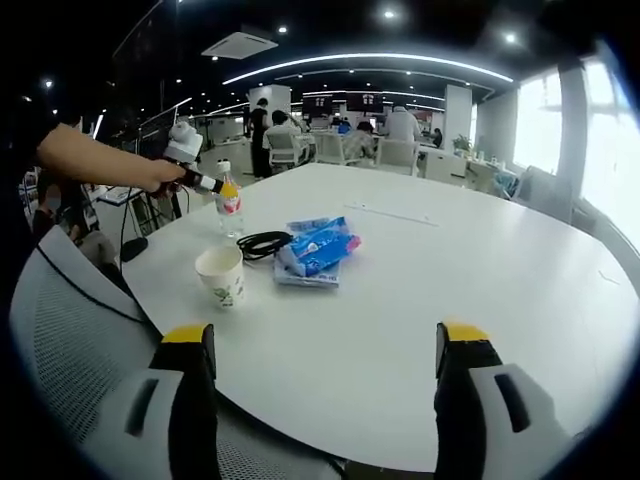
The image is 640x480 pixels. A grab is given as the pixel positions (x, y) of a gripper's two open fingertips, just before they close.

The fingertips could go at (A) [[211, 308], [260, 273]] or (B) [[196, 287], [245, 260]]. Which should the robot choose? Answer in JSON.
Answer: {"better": "B", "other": "slips"}

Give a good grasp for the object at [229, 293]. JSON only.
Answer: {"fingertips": [[195, 284], [250, 265]]}

